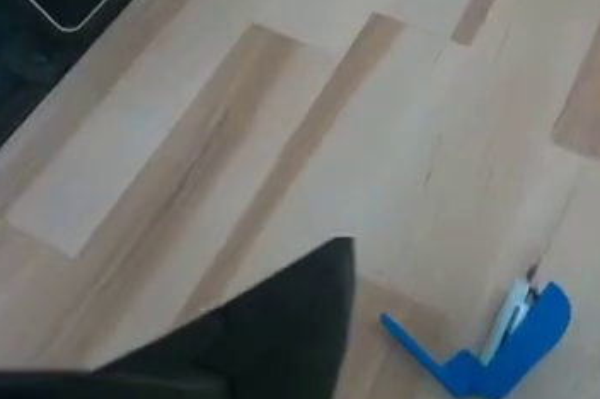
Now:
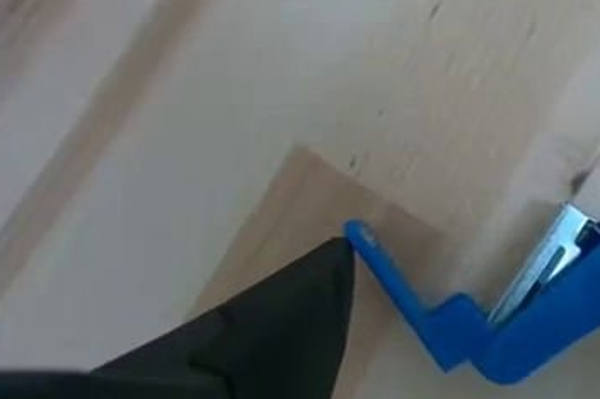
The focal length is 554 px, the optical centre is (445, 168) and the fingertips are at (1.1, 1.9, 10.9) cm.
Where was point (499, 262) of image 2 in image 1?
[486, 327]
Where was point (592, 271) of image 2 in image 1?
[542, 314]
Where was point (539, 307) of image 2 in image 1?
[509, 347]
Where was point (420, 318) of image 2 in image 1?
[439, 369]
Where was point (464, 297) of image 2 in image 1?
[465, 352]
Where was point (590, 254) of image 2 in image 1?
[534, 308]
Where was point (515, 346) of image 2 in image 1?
[498, 376]
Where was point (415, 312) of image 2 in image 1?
[435, 366]
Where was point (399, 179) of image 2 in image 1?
[417, 284]
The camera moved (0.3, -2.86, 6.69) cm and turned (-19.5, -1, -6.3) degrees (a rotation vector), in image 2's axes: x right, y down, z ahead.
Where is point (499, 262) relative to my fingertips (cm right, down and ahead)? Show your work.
Match in image 1: (486, 327)
Lens distortion: small
Without the rotation = (486, 327) rotated by (19.5, 1, 6.3) degrees = (487, 139)
Parallax in y = 139 − 262 = -123 px
Pixels from centre = 139 − 168 = -29 px
Depth = (focal length × move down − pixels from centre × move ahead) / parallax = (554 × (-2.86) − (-29) × 6.69) / (-123) = (-1584.44 − (-194.01)) / (-123) = -1390.43 / (-123) = 11.3 cm
Right of the camera = (x − centre x) × depth / focal length = (499 − 445) × 11.3 / 554 = 1.1 cm
Down from the camera = (y − centre y) × depth / focal length = (262 − 168) × 11.3 / 554 = 1.9 cm
From the fingertips = (right, down, depth) − fingertips = (1.1, 1.9, 11.3) − (1.1, 1.9, 10.9) = (0.0, 0.0, 0.4) cm
Would closing now pinch that exact spot? yes
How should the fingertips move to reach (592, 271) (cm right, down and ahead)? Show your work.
Match in image 1: (542, 314)
Lens distortion: small
Without the rotation = (542, 314) rotated by (19.5, 1, 6.3) degrees = (543, 133)
Parallax in y = 133 − 271 = -138 px
Pixels from centre = 133 − 168 = -35 px
Depth = (focal length × move down − pixels from centre × move ahead) / parallax = (554 × (-2.86) − (-35) × 6.69) / (-138) = (-1584.44 − (-234.15)) / (-138) = -1350.29 / (-138) = 9.8 cm
Right of the camera = (x − centre x) × depth / focal length = (592 − 445) × 9.8 / 554 = 2.6 cm
Down from the camera = (y − centre y) × depth / focal length = (271 − 168) × 9.8 / 554 = 1.8 cm
From the fingertips = (right, down, depth) − fingertips = (2.6, 1.8, 9.8) − (1.1, 1.9, 10.9) = (1.5, -0.1, -1.1) cm
Would closing now pinch that exact spot? yes
